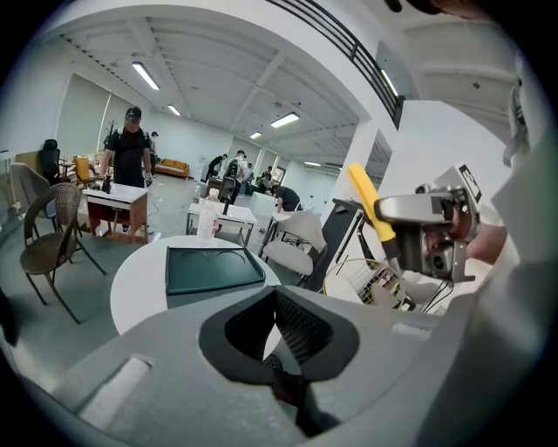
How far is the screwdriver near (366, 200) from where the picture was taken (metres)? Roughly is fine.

0.12 m

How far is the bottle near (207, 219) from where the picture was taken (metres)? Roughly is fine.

0.41 m

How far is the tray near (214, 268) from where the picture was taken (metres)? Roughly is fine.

0.31 m

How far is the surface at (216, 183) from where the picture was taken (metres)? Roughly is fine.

2.92 m

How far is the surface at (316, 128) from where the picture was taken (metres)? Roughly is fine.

3.02 m

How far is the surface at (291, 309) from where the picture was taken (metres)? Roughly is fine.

0.08 m

